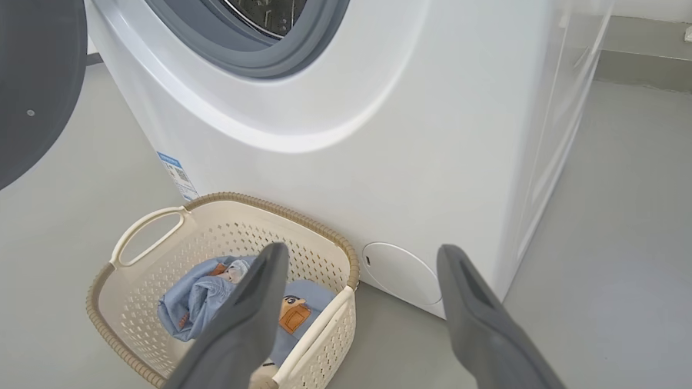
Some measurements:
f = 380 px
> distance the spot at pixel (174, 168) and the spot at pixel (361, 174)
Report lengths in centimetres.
42.8
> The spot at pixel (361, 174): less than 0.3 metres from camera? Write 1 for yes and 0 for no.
0
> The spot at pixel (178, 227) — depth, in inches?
20.9
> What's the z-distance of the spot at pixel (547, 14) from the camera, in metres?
0.219
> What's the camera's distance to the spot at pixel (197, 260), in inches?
22.2
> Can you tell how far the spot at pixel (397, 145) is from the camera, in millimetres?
338
